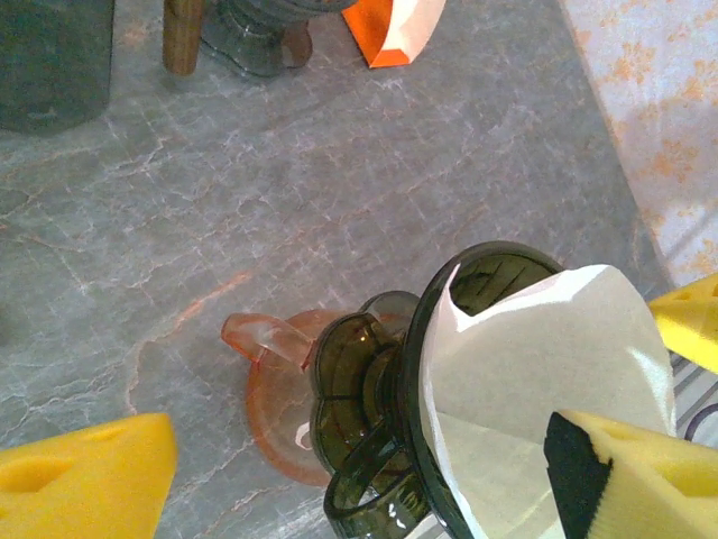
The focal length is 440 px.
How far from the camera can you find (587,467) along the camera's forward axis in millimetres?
77

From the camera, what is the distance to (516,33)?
52.1cm

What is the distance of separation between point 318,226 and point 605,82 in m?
0.552

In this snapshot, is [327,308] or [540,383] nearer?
[540,383]

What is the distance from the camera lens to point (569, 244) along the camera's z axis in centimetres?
46.8

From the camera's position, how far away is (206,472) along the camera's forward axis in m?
0.239

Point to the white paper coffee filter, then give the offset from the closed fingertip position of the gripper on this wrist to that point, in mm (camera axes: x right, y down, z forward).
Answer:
(539, 359), offset (56, -7, 43)

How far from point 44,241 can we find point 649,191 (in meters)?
0.696

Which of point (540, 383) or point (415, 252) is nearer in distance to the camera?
point (540, 383)

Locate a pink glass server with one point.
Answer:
(269, 387)

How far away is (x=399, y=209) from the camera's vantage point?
35.7cm

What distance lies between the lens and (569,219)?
1.574ft

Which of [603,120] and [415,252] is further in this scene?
[603,120]

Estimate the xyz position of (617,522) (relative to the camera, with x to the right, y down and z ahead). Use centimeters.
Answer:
(4.1, 3.9, 6.8)

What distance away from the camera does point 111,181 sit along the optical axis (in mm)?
250

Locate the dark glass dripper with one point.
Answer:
(359, 382)

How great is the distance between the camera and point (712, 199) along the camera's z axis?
0.555m

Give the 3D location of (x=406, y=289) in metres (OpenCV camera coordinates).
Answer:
(0.041, 0.014, 0.340)

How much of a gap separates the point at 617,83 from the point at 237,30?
557 mm

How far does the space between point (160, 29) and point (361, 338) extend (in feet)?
0.809
